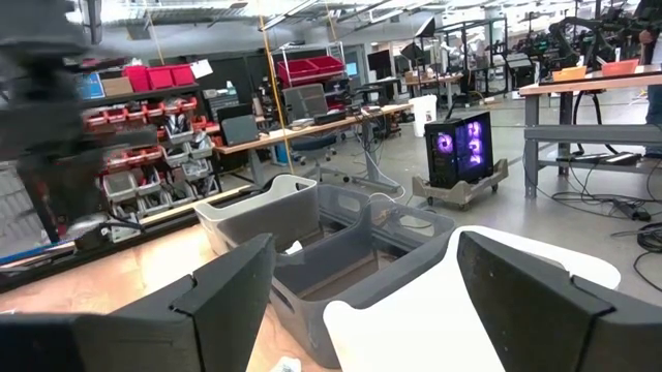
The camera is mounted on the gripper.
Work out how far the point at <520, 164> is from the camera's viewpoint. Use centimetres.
298.9 cm.

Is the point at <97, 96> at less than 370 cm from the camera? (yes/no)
Yes

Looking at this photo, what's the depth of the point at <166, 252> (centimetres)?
It's about 61.9 cm away.

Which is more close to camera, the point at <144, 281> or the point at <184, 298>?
The point at <184, 298> is closer.

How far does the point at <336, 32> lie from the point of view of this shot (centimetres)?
It's 428.5 cm away.

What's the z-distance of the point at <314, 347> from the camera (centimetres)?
Roughly 31.2 cm.

